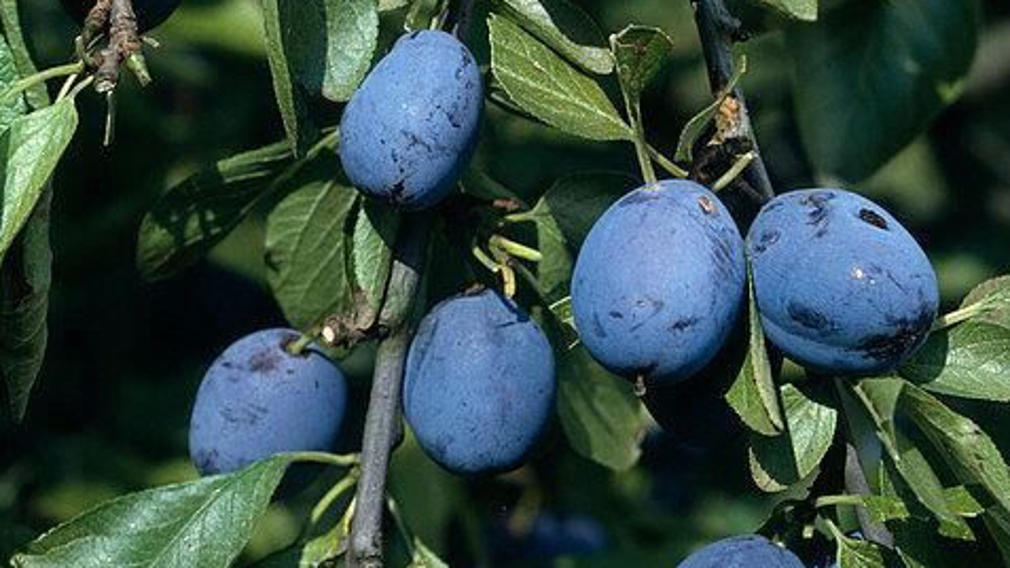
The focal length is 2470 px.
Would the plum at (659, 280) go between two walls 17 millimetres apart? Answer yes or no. no
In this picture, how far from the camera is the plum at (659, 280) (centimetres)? 44.8 centimetres
